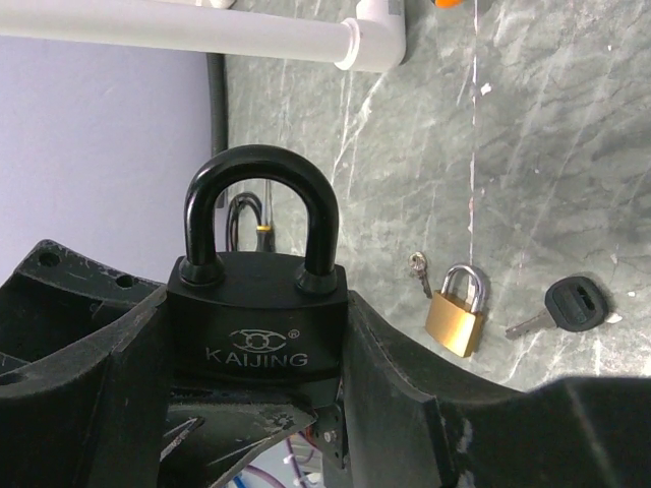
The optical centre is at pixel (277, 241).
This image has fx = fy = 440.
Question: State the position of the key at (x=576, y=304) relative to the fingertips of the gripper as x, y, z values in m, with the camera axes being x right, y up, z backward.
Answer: [0.155, -0.013, -0.069]

